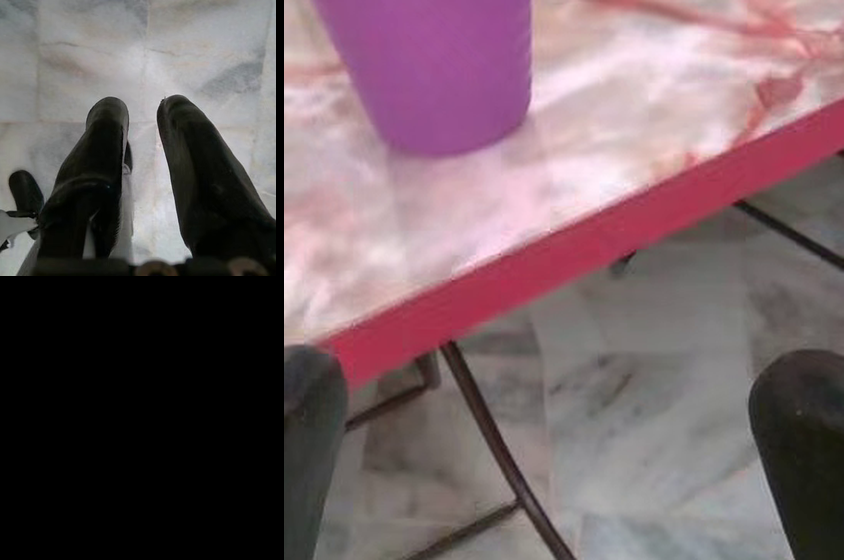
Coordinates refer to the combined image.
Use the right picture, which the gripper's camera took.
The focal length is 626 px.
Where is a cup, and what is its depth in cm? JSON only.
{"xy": [424, 60], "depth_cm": 17.7}
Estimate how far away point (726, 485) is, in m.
0.89
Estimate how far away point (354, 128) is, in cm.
23.4
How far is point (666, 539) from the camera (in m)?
0.85
